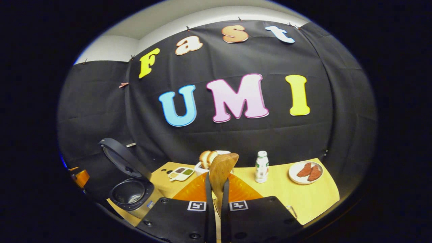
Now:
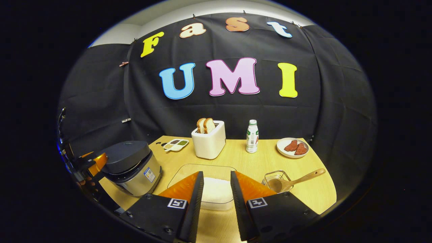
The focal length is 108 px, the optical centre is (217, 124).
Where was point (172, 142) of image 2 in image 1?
[177, 170]
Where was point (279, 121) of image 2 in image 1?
[291, 143]
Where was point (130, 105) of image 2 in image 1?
[134, 129]
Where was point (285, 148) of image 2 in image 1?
[297, 174]
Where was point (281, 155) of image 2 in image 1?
[293, 182]
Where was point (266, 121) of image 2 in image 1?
[276, 145]
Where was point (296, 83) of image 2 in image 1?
[307, 97]
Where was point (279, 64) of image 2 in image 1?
[287, 78]
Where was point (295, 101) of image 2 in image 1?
[307, 118]
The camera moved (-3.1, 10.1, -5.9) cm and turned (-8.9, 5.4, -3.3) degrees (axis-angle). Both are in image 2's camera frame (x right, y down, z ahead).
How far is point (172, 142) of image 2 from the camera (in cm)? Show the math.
Match in image 1: (177, 170)
Lens distortion: too large to triangulate
Estimated depth ~ 73.0 cm
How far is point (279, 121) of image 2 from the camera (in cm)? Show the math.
Match in image 1: (291, 143)
Lens distortion: too large to triangulate
Estimated depth ~ 73.6 cm
